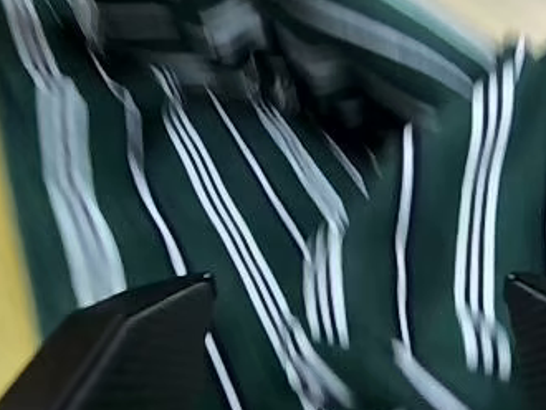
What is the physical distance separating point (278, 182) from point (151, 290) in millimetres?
123

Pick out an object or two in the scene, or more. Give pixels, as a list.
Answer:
- striped cloth [379, 227]

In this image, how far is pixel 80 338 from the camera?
0.239ft

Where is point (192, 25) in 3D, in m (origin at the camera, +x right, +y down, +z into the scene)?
(-0.032, -0.073, 0.221)

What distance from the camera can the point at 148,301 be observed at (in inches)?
3.18

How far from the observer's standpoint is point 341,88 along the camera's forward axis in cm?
22.1

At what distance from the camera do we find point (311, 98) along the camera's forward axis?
234 millimetres

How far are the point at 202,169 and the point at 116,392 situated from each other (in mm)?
148

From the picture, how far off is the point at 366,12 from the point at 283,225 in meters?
0.086

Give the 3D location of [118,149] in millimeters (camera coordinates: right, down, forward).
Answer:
(-59, -21, 211)

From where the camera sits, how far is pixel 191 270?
0.560 ft

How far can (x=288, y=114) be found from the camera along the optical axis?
0.244 m

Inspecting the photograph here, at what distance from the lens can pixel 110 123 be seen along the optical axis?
0.221 metres

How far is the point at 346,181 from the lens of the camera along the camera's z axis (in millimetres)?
216

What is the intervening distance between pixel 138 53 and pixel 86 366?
197 mm
